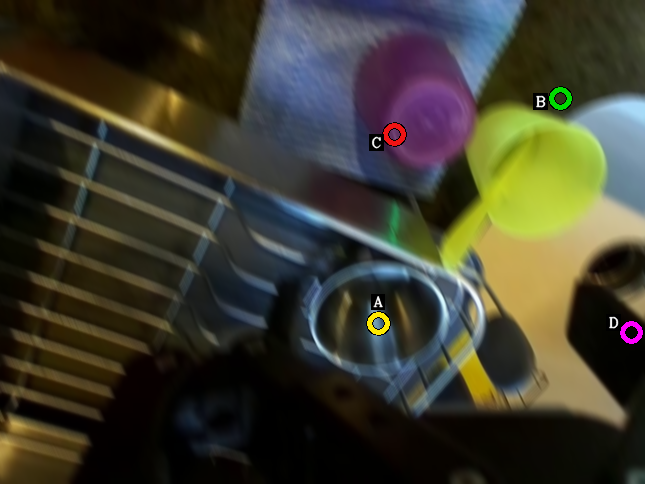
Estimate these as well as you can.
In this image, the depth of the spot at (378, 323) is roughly 351 millimeters.
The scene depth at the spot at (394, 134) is 284 millimeters.
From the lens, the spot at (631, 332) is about 124 millimeters away.
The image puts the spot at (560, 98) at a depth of 361 millimeters.
